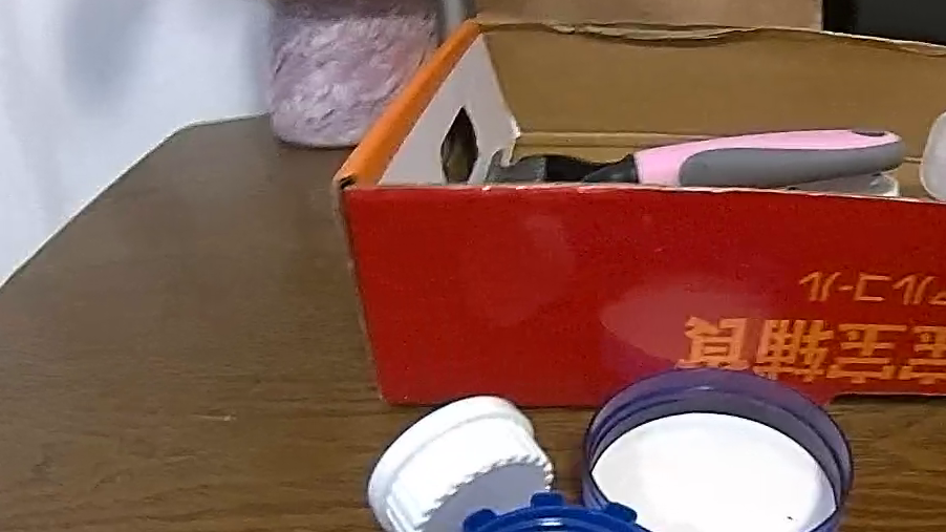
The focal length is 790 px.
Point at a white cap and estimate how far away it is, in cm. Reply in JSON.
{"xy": [463, 475], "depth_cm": 16.1}
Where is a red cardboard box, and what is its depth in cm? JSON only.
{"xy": [777, 322], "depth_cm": 20.7}
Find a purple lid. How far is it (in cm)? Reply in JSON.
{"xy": [714, 481], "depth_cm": 19.6}
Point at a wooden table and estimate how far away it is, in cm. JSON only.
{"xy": [95, 417], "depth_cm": 23.5}
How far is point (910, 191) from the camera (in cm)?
37.0
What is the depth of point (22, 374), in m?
0.257
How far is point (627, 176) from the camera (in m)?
0.292
